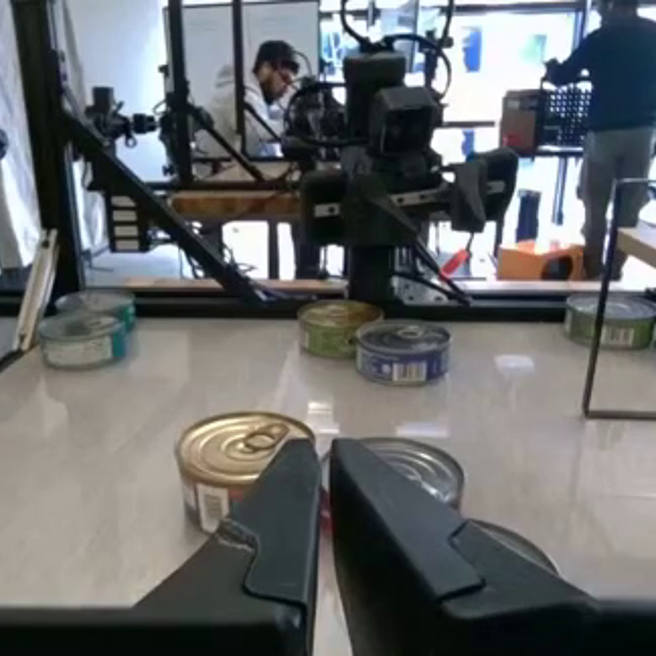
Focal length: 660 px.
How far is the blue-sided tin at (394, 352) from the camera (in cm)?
55.8
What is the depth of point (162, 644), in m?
0.04
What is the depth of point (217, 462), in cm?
36.9
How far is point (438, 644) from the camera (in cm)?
6.0
